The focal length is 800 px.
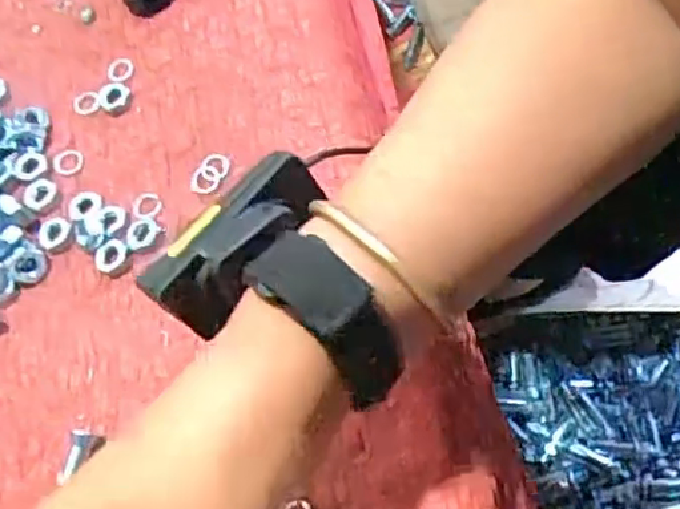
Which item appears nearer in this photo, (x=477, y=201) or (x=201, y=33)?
(x=477, y=201)

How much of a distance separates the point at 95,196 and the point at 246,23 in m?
0.12

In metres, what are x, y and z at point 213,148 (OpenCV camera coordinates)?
(-0.062, -0.055, 0.423)

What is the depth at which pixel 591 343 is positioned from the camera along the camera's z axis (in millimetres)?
721

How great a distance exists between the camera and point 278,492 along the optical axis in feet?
0.81

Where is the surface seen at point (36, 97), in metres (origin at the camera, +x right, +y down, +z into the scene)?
(-0.164, -0.088, 0.474)

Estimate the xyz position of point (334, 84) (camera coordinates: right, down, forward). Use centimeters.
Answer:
(-0.1, -8.9, 41.9)

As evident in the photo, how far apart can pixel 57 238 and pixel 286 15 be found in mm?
165

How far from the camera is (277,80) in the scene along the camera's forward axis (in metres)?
0.42

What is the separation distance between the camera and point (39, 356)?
0.41 m

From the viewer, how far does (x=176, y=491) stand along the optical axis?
0.790 ft

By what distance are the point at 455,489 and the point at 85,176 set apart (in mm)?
252

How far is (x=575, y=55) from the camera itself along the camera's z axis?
28.4cm

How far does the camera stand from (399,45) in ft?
3.06

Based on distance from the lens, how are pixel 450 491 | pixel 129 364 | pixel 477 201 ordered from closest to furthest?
pixel 477 201
pixel 450 491
pixel 129 364

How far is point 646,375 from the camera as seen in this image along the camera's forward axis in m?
0.69

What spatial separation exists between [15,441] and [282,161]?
0.20 m

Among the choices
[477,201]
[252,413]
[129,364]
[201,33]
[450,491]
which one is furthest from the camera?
[201,33]

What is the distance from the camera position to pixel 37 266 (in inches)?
16.78

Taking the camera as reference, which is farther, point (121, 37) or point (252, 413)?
point (121, 37)

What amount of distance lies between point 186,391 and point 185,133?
0.21 meters

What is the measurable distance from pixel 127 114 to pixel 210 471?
26.2cm

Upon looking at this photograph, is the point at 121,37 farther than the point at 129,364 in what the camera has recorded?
Yes
